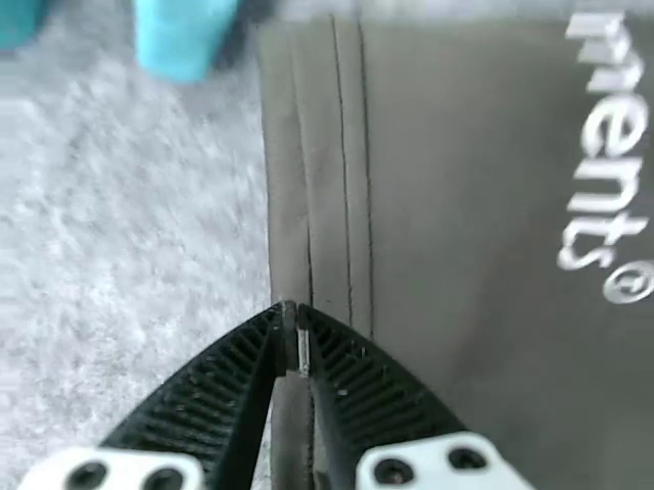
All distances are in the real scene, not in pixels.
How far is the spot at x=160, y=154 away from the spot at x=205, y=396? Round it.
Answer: 3 inches
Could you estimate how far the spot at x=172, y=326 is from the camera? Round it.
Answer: 6 inches
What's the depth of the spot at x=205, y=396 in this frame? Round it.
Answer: 4 inches
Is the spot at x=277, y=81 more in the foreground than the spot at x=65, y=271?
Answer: yes
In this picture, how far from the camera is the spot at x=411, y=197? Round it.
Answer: 5 inches
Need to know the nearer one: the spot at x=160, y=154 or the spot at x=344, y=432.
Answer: the spot at x=344, y=432
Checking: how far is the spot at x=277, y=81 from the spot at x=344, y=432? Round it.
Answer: 3 inches
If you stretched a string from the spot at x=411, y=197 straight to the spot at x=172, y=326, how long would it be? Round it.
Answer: 3 inches
